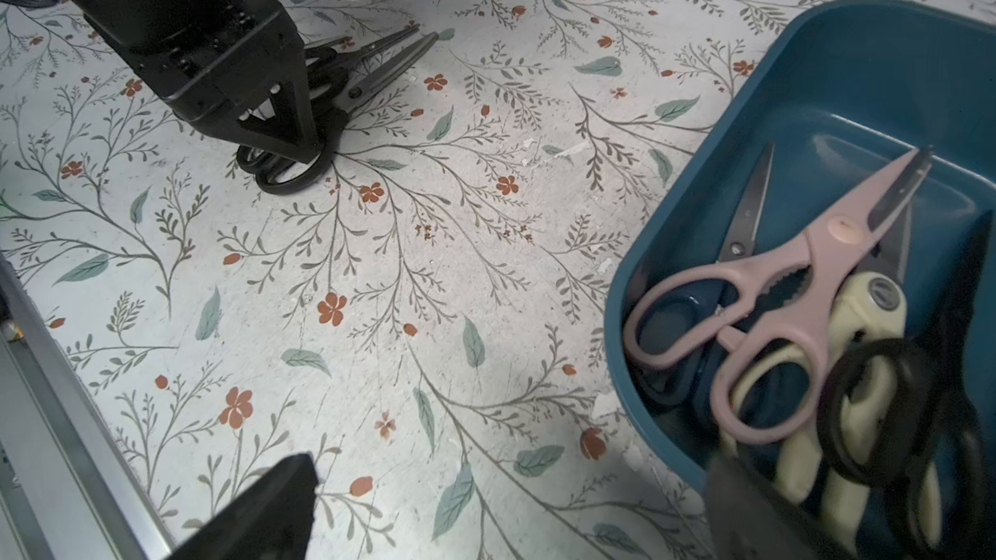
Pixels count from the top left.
> Looking at the gripper, is the black-handled scissors at pixel (931, 410) off to its left or its right?
right
> How far left or right of the fingertips is the blue-handled scissors at pixel (693, 302) in inches?
3.5 right
> How much farther forward along the gripper's pointing direction is the blue-handled scissors at pixel (693, 302) than the fingertips in inches? Number only.
4.4
> Question for the scene: gripper goes 5 inches ahead in its facing direction — is the black-handled scissors at pixel (931, 410) still beyond it? True or false?
false
